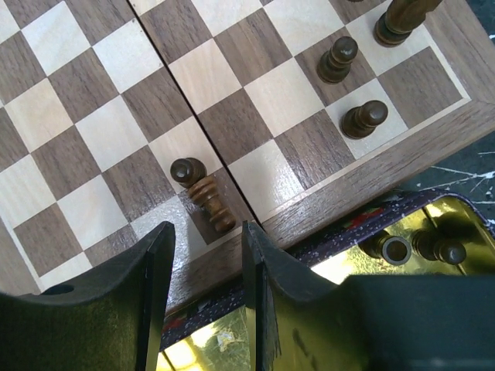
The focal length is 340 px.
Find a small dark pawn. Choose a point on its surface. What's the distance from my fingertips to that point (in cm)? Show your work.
Where the fingertips would meet: pixel (205, 228), depth ≈ 14.9 cm
Small dark pawn: pixel (187, 168), depth ≈ 15.0 cm
Ahead = object depth − fingertip depth = 15.0 − 14.9 = 0.1 cm
Right of the fingertips ≈ -0.8 cm
Down from the fingertips ≈ -2.7 cm
Straight-line distance = √(ahead² + right² + down²) = √(0.1² + (-0.8)² + (-2.7)²) = 2.8 cm
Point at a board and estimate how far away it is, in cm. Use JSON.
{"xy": [55, 114], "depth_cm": 18.0}
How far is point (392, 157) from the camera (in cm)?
16.6
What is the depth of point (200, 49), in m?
0.17
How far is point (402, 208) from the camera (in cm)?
14.1
